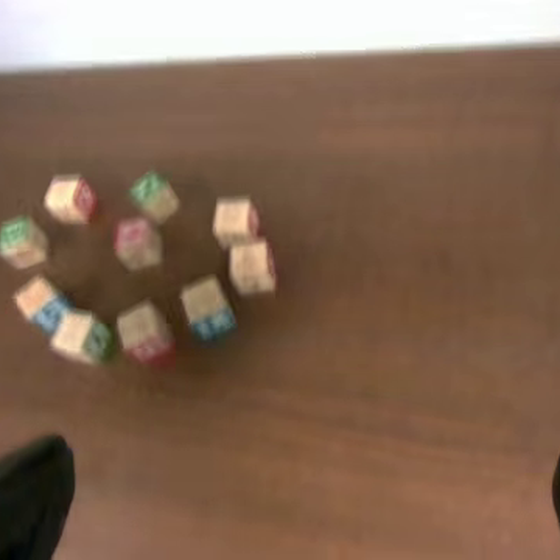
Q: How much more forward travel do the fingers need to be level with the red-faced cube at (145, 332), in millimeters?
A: 271 mm
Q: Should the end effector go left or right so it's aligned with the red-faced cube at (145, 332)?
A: left
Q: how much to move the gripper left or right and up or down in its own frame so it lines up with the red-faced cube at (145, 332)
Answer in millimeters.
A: left: 132 mm, down: 132 mm
